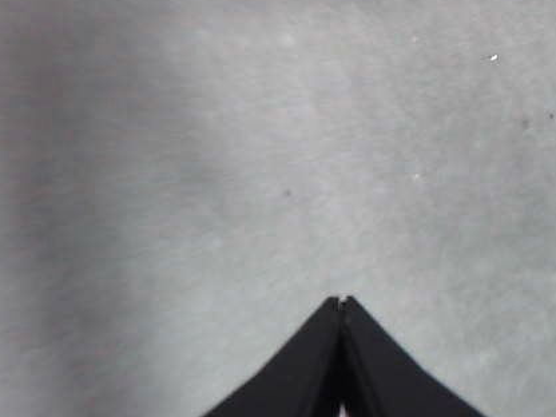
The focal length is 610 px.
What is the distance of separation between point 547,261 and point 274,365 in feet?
1.204

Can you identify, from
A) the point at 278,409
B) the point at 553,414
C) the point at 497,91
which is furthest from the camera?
the point at 497,91

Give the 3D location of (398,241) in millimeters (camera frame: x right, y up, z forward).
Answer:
(79, -22, 392)

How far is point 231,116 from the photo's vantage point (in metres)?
0.387

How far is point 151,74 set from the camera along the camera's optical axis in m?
0.382

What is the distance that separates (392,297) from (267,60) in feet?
0.571

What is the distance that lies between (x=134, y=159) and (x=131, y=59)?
0.064 m

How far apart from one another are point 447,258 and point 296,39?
0.586ft

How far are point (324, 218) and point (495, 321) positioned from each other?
13.5 centimetres

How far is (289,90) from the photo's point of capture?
15.69 inches

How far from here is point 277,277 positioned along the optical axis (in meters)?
0.371

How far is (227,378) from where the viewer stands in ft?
1.157

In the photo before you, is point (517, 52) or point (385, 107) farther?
point (517, 52)

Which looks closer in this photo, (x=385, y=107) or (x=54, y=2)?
(x=54, y=2)

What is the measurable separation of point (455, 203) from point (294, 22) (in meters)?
0.165

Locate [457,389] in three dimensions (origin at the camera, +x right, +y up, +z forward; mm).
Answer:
(114, -115, 380)

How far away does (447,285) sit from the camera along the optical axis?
15.49 inches

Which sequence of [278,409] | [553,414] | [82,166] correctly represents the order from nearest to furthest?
[278,409] < [82,166] < [553,414]

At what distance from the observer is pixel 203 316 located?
1.174 feet

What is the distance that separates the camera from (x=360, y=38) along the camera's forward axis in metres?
0.417

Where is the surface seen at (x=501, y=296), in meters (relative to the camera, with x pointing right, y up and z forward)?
(0.151, -0.060, 0.400)

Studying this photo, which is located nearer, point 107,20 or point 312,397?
point 312,397

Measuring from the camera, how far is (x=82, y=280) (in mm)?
349
